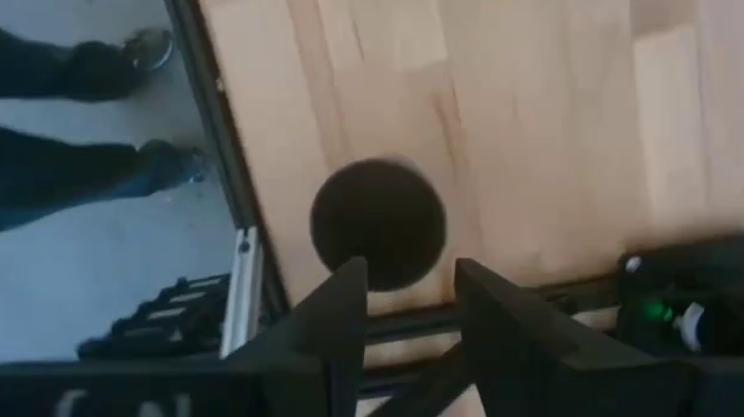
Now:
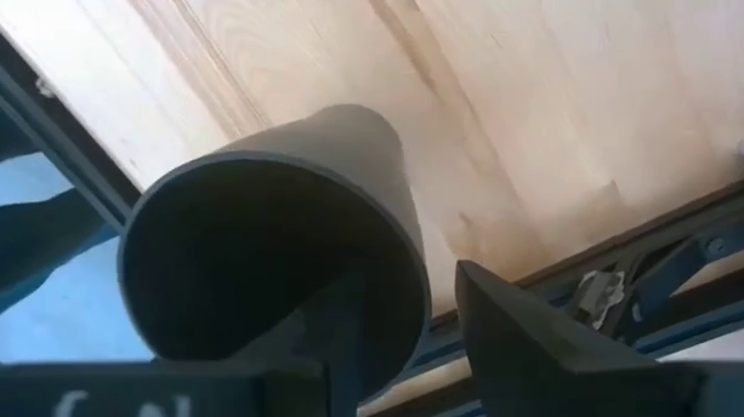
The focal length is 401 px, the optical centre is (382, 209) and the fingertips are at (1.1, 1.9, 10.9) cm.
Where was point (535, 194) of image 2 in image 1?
[494, 247]
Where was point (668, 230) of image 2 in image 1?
[561, 289]
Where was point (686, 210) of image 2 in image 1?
[575, 280]
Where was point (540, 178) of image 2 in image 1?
[499, 238]
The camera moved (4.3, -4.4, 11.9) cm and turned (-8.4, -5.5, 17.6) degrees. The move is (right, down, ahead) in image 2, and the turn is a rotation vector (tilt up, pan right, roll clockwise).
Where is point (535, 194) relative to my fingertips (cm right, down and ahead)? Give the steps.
Match in image 1: (494, 247)
Lens distortion: small
Corrected for the turn = (494, 247) rotated by (8.4, 5.5, -17.6) degrees = (534, 146)
Disparity in y = 146 - 194 = -48 px
Pixels from centre = 146 - 209 = -63 px
Depth = (focal length * move down - pixels from centre * move ahead) / disparity = (401 * (-4.4) - (-63) * 11.9) / (-48) = (-1764.4 - (-749.7)) / (-48) = -1014.7 / (-48) = 21.1 cm
Right of the camera = (x - centre x) * depth / focal length = (535 - 382) * 21.1 / 401 = 8.1 cm
Down from the camera = (y - centre y) * depth / focal length = (194 - 209) * 21.1 / 401 = -0.8 cm
Offset = (right, down, depth) - fingertips = (8.1, -0.8, 21.1) - (1.1, 1.9, 10.9) = (7.0, -2.7, 10.2) cm
If I closed now, would that point be between the fingertips? no
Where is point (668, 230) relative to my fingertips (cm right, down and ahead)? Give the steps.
Match in image 1: (561, 289)
Lens distortion: small
Corrected for the turn = (561, 289) rotated by (8.4, 5.5, -17.6) degrees = (615, 167)
Disparity in y = 167 - 230 = -63 px
Pixels from centre = 167 - 209 = -42 px
Depth = (focal length * move down - pixels from centre * move ahead) / disparity = (401 * (-4.4) - (-42) * 11.9) / (-63) = (-1764.4 - (-499.8)) / (-63) = -1264.6 / (-63) = 20.1 cm
Right of the camera = (x - centre x) * depth / focal length = (668 - 382) * 20.1 / 401 = 14.3 cm
Down from the camera = (y - centre y) * depth / focal length = (230 - 209) * 20.1 / 401 = 1.1 cm
Offset = (right, down, depth) - fingertips = (14.3, 1.1, 20.1) - (1.1, 1.9, 10.9) = (13.2, -0.8, 9.2) cm
If I closed now, would that point be between the fingertips? no
